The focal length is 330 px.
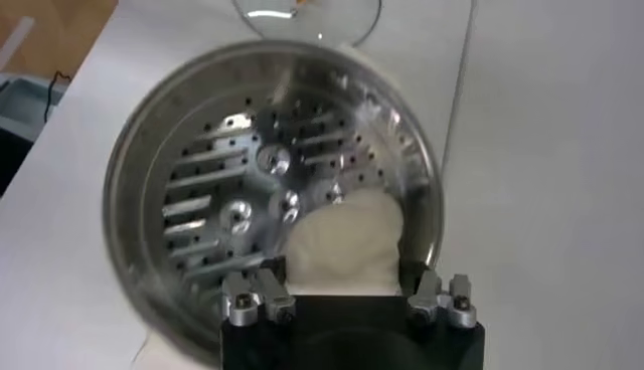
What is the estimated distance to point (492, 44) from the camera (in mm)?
676

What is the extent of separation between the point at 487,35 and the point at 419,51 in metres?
0.163

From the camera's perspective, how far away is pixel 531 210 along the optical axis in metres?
0.598

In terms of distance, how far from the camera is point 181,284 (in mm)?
323

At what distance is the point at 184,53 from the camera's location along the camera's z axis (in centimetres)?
53.6

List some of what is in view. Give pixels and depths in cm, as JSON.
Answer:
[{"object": "held baozi", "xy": [344, 244], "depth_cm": 23.7}]

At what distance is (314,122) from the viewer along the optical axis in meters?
0.384

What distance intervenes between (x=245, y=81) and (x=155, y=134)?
10.9 centimetres

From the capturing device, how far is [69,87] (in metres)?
0.485

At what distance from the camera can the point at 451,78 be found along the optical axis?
0.647m

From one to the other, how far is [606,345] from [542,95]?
1.539 feet

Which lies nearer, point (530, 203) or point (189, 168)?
point (189, 168)

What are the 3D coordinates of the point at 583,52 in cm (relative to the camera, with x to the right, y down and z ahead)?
(57.1, -30.2, 73.3)

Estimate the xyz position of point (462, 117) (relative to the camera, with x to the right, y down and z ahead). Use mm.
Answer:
(255, -134, 621)

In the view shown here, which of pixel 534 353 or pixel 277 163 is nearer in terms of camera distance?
pixel 277 163

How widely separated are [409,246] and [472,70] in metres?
0.481

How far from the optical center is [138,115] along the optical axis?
0.280 metres

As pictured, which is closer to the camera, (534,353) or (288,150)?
(288,150)
